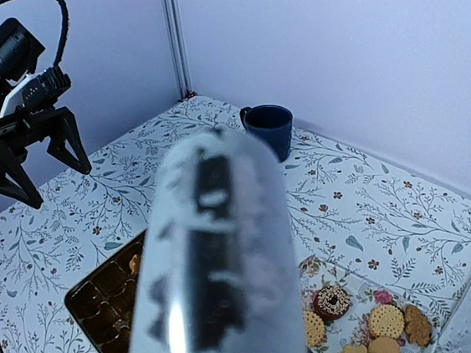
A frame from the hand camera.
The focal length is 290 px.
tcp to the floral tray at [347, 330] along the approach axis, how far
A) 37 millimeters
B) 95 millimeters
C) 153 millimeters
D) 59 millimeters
B)
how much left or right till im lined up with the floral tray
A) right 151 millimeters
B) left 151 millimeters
A)
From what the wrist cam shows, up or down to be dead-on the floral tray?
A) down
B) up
A)
